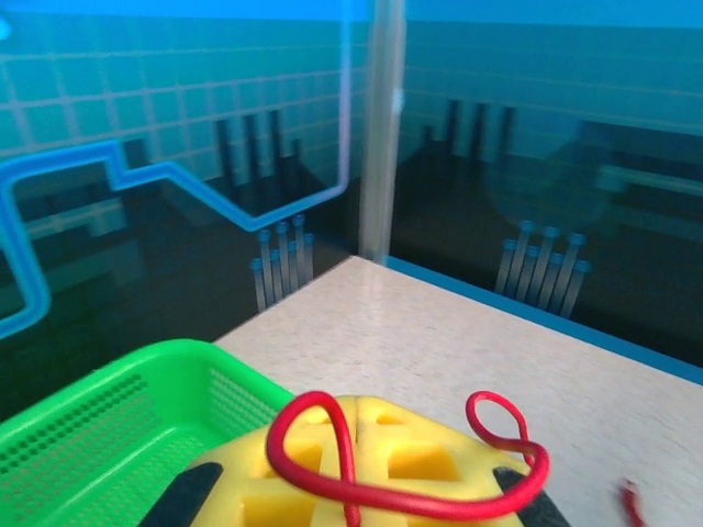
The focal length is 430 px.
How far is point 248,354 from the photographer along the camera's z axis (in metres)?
0.58

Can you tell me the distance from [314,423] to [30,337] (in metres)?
0.45

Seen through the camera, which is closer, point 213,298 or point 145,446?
point 145,446

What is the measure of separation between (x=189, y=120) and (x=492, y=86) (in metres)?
0.42

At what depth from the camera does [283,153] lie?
0.60 meters

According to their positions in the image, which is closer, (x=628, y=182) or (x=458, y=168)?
(x=628, y=182)

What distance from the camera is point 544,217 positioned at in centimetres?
64.4

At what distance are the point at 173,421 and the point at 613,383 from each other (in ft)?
1.77

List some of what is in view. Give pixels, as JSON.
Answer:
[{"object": "cable", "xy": [313, 399]}]

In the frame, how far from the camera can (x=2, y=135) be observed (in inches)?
13.56

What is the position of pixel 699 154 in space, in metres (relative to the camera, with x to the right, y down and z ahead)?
(0.415, -0.130, 0.505)

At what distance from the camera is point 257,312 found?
661 mm

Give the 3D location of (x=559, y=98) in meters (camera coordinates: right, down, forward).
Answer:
(0.280, -0.222, 0.571)

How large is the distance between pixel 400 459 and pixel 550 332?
644mm

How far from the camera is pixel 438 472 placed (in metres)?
0.07

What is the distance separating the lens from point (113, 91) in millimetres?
400

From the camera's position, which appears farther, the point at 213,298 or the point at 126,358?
the point at 213,298

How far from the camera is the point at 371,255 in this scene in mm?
845
